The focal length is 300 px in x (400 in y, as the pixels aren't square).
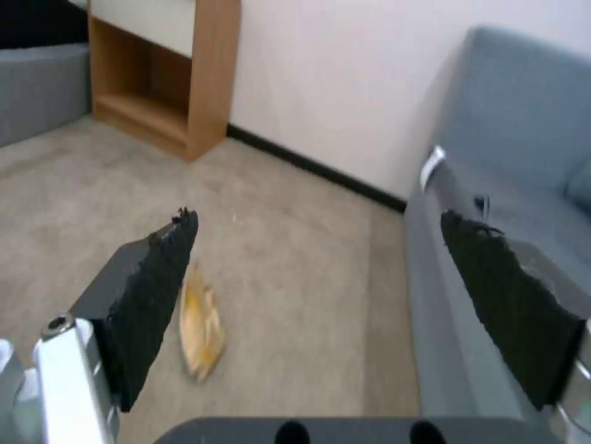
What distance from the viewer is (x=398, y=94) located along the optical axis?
1.14 metres

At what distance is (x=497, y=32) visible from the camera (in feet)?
2.96

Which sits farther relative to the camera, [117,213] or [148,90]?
[148,90]

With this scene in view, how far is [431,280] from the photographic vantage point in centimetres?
67.4

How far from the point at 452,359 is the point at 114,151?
3.454ft

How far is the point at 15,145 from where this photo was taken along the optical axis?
86.7 centimetres

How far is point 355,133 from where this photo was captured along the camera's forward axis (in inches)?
48.09

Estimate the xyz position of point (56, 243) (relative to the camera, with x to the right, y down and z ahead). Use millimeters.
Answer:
(-525, 33, 658)

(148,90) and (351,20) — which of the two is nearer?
(351,20)

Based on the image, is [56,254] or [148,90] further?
[148,90]

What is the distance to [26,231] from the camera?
0.66 m

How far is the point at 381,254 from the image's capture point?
1.00 m

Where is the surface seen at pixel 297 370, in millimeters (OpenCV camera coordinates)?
(3, 219, 596)

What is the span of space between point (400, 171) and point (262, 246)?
67.3 cm

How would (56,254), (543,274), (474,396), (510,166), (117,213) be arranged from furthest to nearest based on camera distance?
(510,166)
(117,213)
(56,254)
(474,396)
(543,274)

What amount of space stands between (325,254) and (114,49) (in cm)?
95.8

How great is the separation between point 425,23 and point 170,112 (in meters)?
0.97

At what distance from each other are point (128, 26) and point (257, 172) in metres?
0.55

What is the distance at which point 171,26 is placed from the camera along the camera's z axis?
3.058 ft

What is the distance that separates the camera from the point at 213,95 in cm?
113.4

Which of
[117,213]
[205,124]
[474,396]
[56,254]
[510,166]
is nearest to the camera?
[474,396]

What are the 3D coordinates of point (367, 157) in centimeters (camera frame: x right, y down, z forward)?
(29.5, -20.2, 124.0)

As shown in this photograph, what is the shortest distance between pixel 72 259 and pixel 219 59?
72.5 cm
